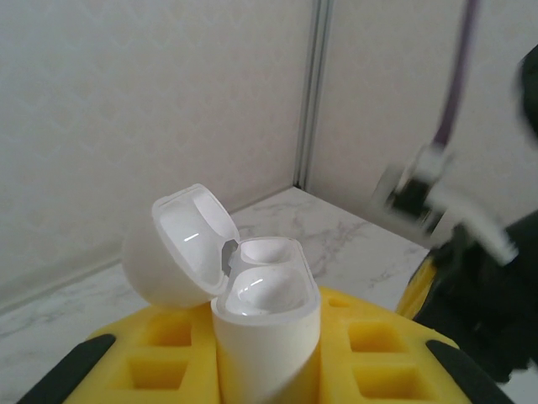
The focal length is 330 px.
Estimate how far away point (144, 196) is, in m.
0.611
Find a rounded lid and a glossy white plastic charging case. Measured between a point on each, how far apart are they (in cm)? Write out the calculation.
Rounded lid: at (178, 252), depth ≈ 6.7 cm
Glossy white plastic charging case: at (267, 324), depth ≈ 5.6 cm
Gap across the image ≈ 2.1 cm
Depth gap = 6.7 - 5.6 = 1.1 cm
Distance = √(gap across the image² + depth gap²) = √(2.1² + 1.1²) = 2.4 cm
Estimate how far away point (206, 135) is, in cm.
66.2
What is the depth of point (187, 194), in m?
0.087
